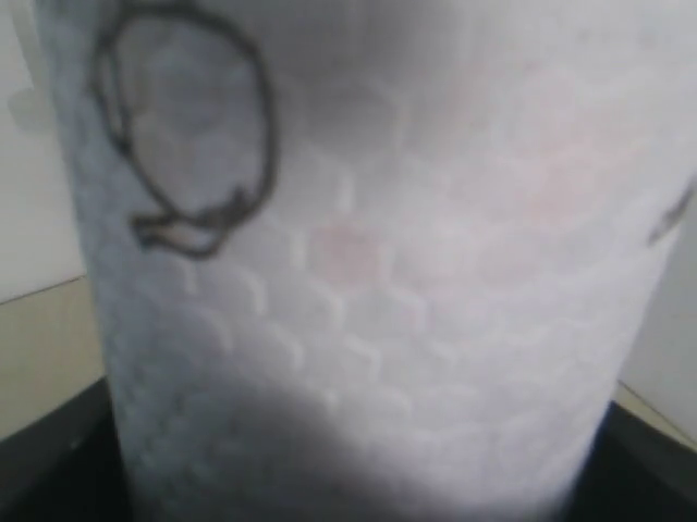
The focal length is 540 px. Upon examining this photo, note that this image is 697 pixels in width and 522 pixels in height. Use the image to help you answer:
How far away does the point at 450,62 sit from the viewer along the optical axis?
44mm

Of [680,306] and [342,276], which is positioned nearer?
[342,276]

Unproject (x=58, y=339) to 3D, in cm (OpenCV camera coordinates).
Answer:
(-31.1, 10.9, 58.3)

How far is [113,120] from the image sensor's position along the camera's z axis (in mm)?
51

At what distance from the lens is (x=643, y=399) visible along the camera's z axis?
53.3 centimetres

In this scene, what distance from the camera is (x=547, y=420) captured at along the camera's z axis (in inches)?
2.43

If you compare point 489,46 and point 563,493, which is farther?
point 563,493

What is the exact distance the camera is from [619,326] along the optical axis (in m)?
0.061

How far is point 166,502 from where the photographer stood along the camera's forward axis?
2.66 inches

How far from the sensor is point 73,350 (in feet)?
1.877

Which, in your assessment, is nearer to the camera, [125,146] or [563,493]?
[125,146]

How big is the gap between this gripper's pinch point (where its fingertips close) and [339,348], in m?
0.070

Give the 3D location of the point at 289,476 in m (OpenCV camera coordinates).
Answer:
(-0.006, 0.026, 0.060)

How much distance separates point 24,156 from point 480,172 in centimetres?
63.8

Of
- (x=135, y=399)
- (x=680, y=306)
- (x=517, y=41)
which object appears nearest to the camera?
(x=517, y=41)

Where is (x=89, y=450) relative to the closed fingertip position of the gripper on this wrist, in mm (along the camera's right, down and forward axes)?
(-33, -4, -50)

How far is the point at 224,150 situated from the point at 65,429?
4.7 cm

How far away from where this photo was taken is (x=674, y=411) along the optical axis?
1.668 feet

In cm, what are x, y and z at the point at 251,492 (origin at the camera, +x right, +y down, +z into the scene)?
(-1.1, 2.9, 6.3)

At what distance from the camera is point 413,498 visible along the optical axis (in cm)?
6.2

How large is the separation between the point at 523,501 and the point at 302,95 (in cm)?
5.3

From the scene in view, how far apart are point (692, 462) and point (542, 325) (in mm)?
32

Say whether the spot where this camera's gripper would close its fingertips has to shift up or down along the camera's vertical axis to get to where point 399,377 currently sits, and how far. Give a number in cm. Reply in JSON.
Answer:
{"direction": "up", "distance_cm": 1.8}

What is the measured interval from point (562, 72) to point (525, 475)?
0.046 m

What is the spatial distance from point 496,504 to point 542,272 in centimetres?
2.8

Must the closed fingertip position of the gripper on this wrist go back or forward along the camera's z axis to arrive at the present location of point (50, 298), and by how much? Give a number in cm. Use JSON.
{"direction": "forward", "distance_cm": 51.6}

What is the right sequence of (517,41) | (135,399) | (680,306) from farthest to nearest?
(680,306)
(135,399)
(517,41)
